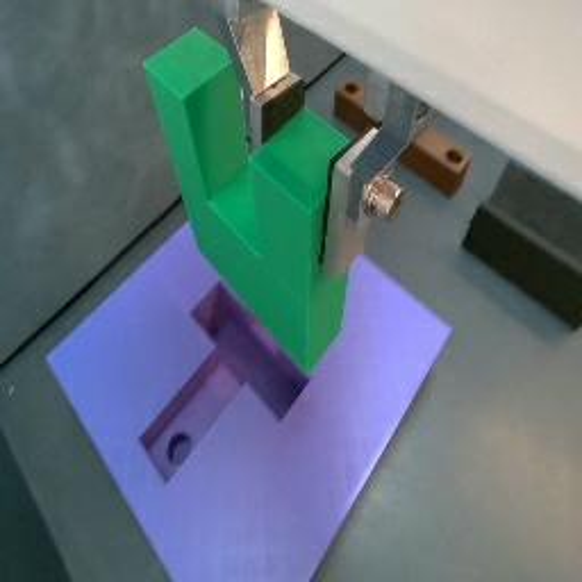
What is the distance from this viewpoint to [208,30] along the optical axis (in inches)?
16.97

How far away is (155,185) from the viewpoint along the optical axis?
1.333 ft

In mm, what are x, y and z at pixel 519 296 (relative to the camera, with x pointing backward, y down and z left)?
(-353, 2, -236)

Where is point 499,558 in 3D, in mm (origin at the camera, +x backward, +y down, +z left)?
(-258, 145, -157)

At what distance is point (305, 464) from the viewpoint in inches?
9.46

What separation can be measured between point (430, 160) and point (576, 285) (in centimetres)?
17.1

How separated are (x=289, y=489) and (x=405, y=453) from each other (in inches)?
4.47

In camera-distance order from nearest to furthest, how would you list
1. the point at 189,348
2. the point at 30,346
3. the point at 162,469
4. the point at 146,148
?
the point at 162,469
the point at 189,348
the point at 30,346
the point at 146,148

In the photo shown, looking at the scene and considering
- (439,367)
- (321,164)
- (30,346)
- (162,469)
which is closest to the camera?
(321,164)

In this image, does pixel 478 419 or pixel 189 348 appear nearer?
pixel 189 348

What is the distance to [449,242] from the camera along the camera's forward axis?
38.7 cm

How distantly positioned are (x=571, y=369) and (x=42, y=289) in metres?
0.505

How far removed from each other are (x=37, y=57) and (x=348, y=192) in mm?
376

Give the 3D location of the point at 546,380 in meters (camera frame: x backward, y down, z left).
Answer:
(-0.315, 0.059, -0.235)

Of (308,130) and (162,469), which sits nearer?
(308,130)

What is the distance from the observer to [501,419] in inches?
11.87

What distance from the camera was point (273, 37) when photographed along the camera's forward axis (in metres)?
0.127

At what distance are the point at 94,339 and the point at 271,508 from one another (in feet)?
0.576

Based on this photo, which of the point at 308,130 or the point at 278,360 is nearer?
the point at 308,130

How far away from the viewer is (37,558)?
251mm

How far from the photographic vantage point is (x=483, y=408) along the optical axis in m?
0.307

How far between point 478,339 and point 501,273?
69mm

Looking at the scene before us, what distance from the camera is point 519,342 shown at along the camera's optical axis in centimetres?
33.2
